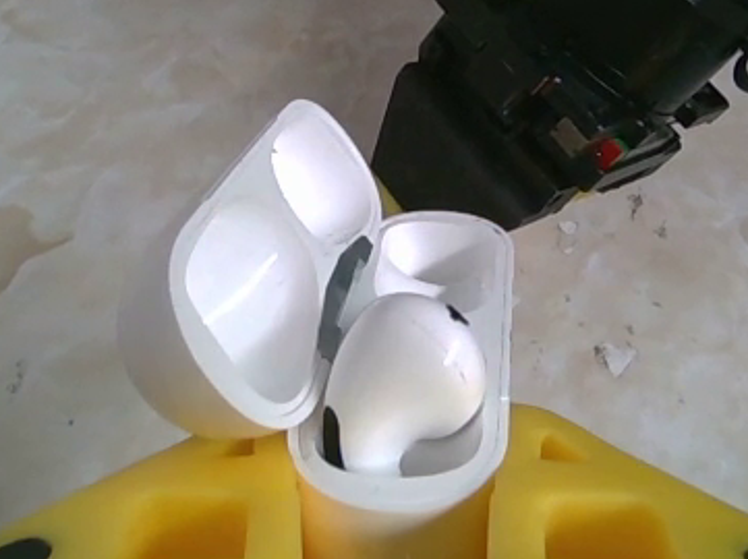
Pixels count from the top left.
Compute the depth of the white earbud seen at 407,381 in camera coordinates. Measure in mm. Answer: About 75 mm.
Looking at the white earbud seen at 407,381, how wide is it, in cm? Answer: About 1.5 cm.
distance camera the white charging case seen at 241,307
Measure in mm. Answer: About 80 mm.
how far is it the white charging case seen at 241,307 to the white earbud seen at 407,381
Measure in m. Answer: About 0.018 m.
